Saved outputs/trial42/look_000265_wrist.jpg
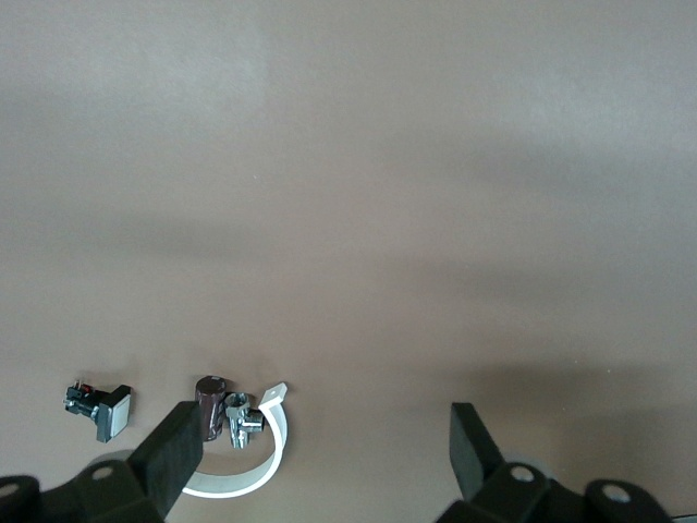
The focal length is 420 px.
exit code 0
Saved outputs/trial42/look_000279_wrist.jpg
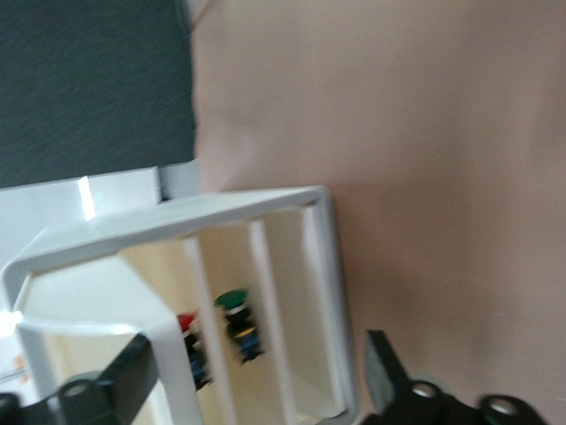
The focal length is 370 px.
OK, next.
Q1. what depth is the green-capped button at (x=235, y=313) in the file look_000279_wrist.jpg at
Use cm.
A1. I'd say 41.3 centimeters.

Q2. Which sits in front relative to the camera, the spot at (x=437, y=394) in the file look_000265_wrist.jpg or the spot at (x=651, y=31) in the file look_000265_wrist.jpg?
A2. the spot at (x=651, y=31) in the file look_000265_wrist.jpg

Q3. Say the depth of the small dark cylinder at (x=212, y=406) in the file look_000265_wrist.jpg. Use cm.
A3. Looks like 41.8 centimeters.

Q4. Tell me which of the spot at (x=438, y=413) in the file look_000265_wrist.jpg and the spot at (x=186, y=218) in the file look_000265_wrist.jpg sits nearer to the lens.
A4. It's the spot at (x=186, y=218) in the file look_000265_wrist.jpg.

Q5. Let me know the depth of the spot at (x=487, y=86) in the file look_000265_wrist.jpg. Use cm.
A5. Maybe 33.2 centimeters.

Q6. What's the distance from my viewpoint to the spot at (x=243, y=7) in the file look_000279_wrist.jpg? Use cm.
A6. Approximately 47.3 centimeters.

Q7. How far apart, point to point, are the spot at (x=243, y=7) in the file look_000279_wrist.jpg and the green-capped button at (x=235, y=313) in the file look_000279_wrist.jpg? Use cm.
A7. Roughly 38.6 centimeters.

